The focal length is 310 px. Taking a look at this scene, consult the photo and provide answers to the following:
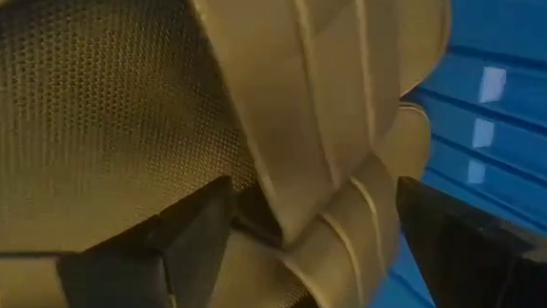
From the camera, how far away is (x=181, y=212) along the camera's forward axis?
3.13 inches

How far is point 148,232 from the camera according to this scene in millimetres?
69

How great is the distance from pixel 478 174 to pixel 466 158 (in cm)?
1.1

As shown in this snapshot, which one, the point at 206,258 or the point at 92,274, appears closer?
the point at 92,274

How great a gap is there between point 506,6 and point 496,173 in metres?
0.08

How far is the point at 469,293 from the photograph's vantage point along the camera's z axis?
0.229ft

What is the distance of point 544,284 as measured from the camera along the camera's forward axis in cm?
5.1

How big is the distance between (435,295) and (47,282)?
0.09 metres

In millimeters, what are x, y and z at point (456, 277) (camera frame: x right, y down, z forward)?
(45, 30, 74)

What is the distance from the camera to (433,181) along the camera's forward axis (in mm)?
189

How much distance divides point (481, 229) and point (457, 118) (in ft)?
0.38

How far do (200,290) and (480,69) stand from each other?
158 millimetres

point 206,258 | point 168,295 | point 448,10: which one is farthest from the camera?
point 448,10

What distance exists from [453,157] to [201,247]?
15.5 cm

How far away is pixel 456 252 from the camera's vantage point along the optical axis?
0.07m

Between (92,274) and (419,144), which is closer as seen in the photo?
(92,274)

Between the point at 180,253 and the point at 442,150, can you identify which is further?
the point at 442,150

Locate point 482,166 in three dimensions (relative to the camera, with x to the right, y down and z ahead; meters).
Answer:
(0.115, 0.007, 0.163)

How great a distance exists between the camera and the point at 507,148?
15.0cm

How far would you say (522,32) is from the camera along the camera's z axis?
0.13 m

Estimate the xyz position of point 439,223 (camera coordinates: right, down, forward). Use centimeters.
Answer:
(4.4, 1.8, 8.0)

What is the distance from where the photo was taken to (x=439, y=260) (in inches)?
3.17

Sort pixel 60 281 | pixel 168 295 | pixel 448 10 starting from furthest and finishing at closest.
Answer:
1. pixel 448 10
2. pixel 168 295
3. pixel 60 281
